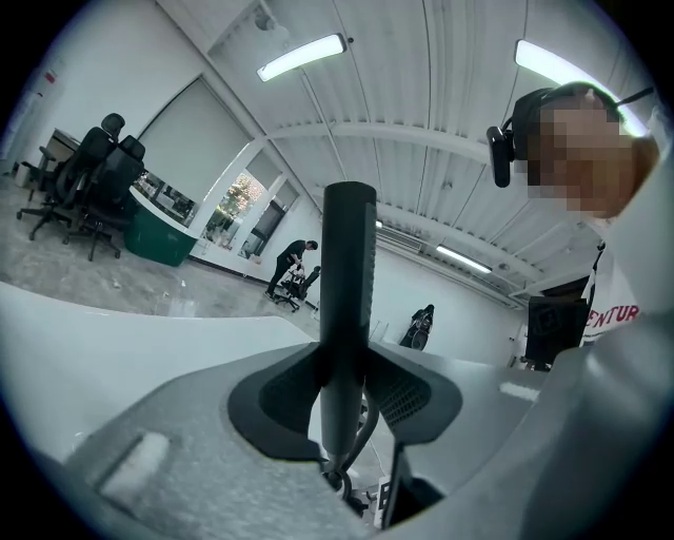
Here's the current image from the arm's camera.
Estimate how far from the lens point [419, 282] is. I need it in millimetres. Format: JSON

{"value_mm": 3729}

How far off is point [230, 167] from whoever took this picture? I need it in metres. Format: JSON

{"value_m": 2.244}

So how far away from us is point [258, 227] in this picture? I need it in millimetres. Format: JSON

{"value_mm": 3464}

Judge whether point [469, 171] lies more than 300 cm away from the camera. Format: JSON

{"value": false}

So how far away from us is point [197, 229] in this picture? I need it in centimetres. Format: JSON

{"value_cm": 220.2}

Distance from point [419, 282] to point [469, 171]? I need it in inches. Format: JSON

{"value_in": 111.5}

